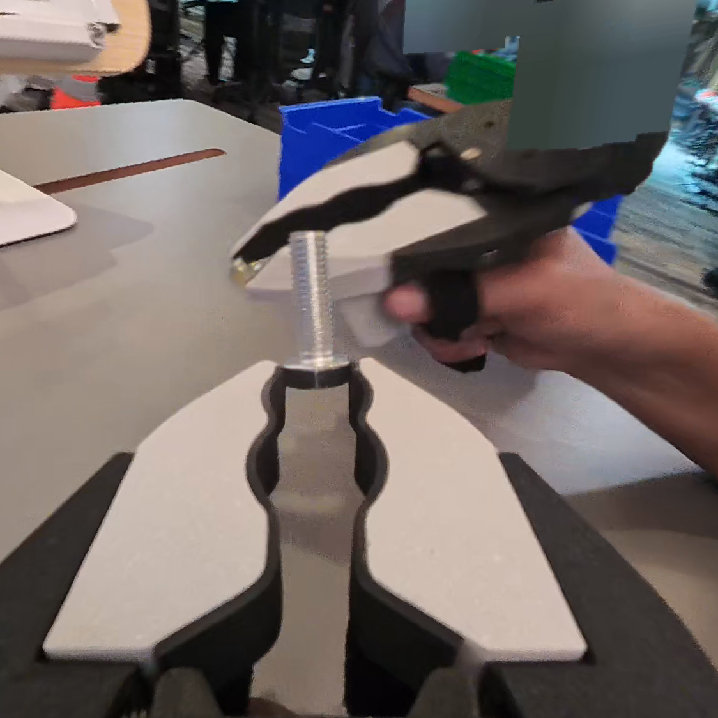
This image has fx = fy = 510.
The surface at (x=453, y=244) is how far from the camera? Report lengths in centimeters. Leave out the unit.
Answer:
19.0
The surface at (x=26, y=437) is how far from the camera? Report lengths in centimeters. Leave out the unit.
Answer:
22.5
Give me the depth of the surface at (x=690, y=589). Report lengths in centimeters. Leave out the unit.
Answer:
27.3
Measure how far the surface at (x=478, y=452) and the surface at (x=690, y=589) are from each other. Report lengths in centimeters. Leave out the unit.
Answer:
25.6
